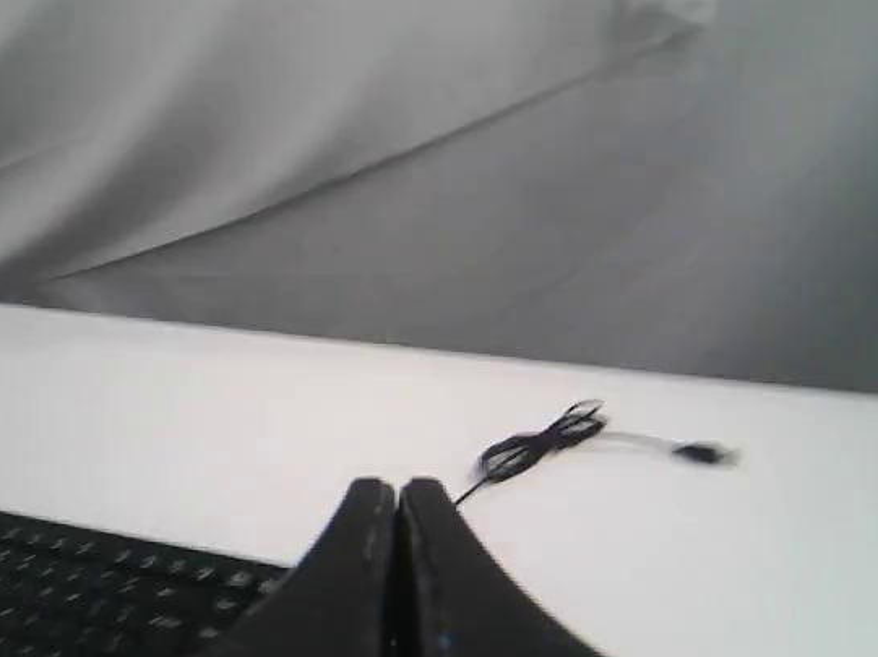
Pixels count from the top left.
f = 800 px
The gripper is lined up with the keyboard at column 13, row 625 once it moves 0.208 meters left and 0.229 meters down.
For the fingertips to be even with the keyboard at column 13, row 625, the arm must advance 0.275 meters.
